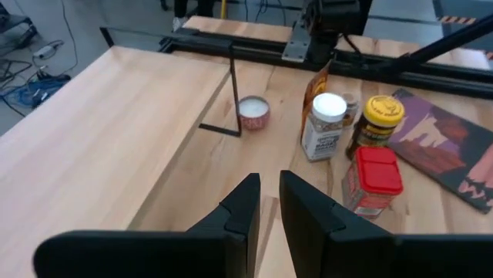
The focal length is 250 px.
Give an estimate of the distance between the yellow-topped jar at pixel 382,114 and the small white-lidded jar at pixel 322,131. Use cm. About 7.8 cm
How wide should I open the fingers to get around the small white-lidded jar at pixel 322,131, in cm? About 5.2 cm
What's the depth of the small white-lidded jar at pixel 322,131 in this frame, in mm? About 348 mm
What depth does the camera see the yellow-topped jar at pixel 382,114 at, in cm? About 31.9 cm
